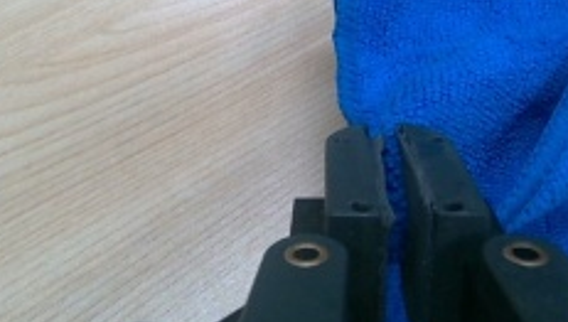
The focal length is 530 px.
distance between point (111,308) and point (306,249) (m): 0.078
point (173,259) depth value (m): 0.139
camera-to-point (488,89) distance (m): 0.113
point (456,276) or point (217,210) farther away: point (217,210)
closer: point (111,308) or point (306,249): point (306,249)
point (261,131) range from camera (m): 0.157
dist point (488,89) to point (261,131) (m): 0.068
